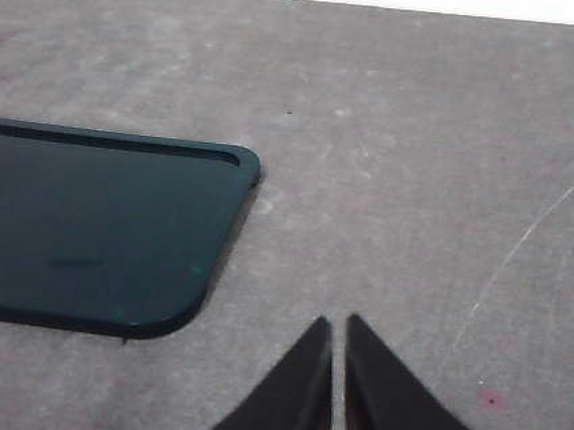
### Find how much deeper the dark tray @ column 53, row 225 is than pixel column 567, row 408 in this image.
About 3.6 inches

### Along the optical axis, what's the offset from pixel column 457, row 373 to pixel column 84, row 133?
About 6.2 inches

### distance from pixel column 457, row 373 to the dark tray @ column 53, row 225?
About 8.6 inches

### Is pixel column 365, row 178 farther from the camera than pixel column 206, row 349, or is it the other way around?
Pixel column 365, row 178

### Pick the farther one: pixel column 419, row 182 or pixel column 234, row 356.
Pixel column 419, row 182

